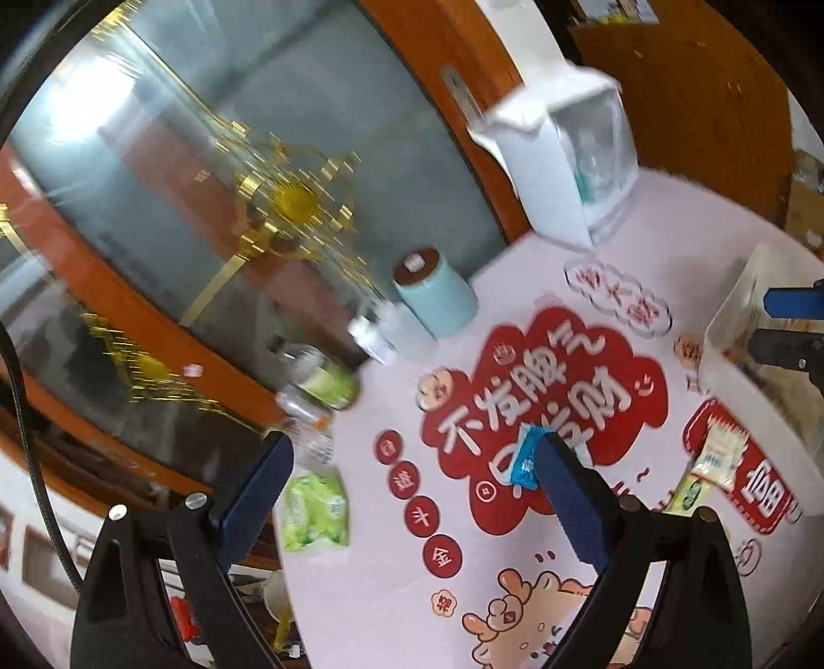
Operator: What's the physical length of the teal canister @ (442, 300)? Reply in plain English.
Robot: About 156 millimetres.
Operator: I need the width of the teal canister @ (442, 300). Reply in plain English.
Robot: Roughly 99 millimetres.
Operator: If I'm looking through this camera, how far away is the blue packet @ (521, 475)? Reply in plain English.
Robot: About 349 millimetres.
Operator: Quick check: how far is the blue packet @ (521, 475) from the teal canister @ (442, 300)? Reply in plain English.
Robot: roughly 298 millimetres
